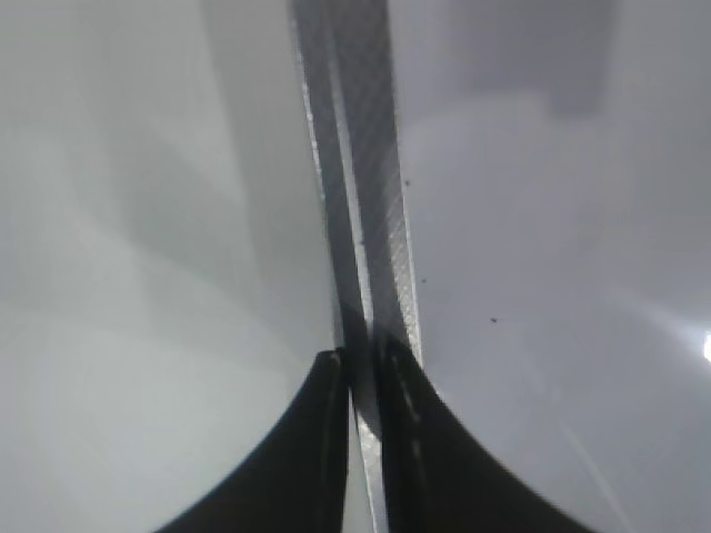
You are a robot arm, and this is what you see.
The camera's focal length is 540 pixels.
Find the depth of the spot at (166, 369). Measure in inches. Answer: Around 6.6 in
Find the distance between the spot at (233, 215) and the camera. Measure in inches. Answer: Around 6.0 in
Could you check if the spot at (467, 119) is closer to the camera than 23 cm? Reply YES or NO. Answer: YES
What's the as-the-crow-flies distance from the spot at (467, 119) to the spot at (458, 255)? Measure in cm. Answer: Around 3.8 cm
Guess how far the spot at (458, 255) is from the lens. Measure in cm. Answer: Around 15.3 cm
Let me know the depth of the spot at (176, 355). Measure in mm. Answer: Around 166 mm
